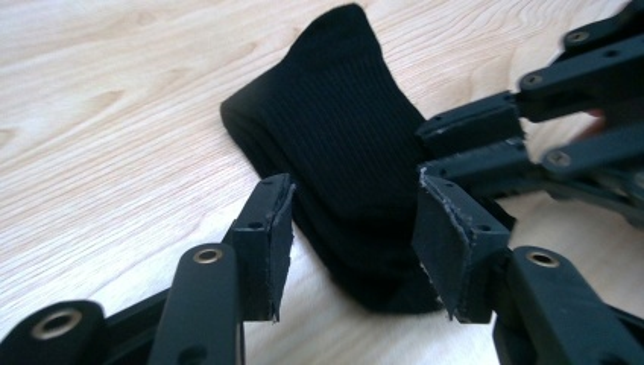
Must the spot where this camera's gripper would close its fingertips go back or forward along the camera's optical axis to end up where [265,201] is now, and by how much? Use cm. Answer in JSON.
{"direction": "back", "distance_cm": 2.7}

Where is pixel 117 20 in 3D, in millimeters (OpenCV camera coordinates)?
(-131, -104, 209)

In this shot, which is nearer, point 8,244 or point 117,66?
point 8,244

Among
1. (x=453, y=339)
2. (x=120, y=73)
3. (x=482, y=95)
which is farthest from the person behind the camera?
(x=482, y=95)

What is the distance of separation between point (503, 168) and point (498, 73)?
0.14 m

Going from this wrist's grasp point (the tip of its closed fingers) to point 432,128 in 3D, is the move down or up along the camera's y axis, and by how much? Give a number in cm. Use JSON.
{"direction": "up", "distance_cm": 3.1}

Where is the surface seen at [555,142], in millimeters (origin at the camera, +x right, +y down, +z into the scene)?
(133, -23, 187)

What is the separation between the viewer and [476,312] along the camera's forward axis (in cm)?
7.5

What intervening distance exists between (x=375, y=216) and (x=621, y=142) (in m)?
0.08

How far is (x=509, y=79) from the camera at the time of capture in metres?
0.21

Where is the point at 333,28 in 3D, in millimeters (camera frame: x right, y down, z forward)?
(6, -87, 185)

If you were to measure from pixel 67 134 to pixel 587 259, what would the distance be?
25.0 centimetres

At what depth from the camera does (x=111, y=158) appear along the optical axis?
6.02 inches

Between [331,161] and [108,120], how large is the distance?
11.6cm

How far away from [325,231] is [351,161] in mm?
33

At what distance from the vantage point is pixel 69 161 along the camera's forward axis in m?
0.15

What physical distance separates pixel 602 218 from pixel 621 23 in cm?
9.2

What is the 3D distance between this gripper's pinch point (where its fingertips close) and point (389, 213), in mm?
20

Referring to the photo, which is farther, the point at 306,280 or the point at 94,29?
the point at 94,29

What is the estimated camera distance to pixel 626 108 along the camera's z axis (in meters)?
0.12

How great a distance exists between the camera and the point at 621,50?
112 mm

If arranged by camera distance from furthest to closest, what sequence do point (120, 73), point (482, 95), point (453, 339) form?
point (482, 95) → point (120, 73) → point (453, 339)

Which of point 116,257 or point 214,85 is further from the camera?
point 214,85

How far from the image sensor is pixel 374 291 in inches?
5.05

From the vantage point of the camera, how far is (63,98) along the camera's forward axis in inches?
6.70

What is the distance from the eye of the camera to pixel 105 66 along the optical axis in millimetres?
185

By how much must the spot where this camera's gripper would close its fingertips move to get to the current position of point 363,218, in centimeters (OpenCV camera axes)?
(0.6, 0.6, 1.0)
